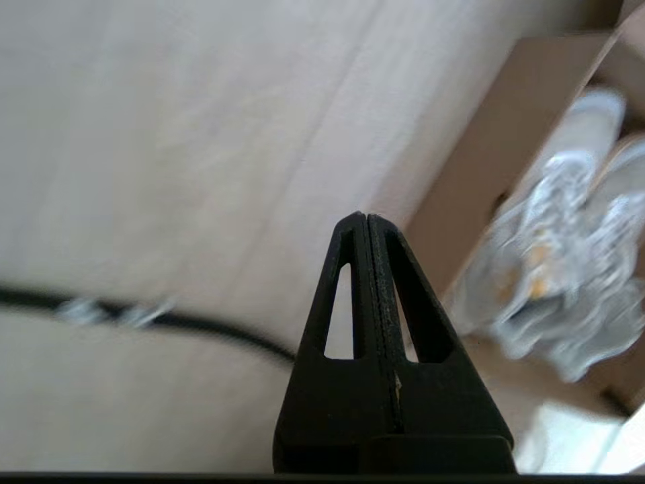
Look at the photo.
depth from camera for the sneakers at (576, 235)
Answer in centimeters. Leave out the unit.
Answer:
41.5
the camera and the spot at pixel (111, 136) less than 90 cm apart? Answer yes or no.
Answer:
Yes
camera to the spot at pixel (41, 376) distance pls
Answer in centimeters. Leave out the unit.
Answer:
48.4
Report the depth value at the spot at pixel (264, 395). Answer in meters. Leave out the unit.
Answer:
0.569
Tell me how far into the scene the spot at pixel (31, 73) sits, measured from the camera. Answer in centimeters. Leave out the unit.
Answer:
38.7
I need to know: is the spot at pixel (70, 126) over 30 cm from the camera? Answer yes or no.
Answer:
Yes
